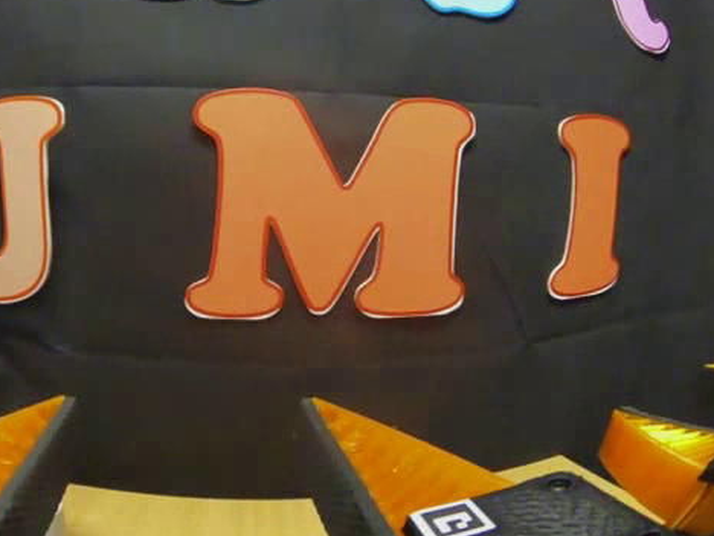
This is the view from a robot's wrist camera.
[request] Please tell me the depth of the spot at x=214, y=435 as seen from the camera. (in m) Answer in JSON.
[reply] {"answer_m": 0.673}
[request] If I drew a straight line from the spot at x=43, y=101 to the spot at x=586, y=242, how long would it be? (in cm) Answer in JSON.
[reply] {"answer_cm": 83.8}
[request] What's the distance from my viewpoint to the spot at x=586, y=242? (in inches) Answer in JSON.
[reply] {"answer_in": 27.9}
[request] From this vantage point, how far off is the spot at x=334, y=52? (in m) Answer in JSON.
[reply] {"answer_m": 0.621}
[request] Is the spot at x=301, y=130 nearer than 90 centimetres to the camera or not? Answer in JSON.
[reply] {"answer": true}
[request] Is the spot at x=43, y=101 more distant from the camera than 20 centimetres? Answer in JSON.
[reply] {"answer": true}
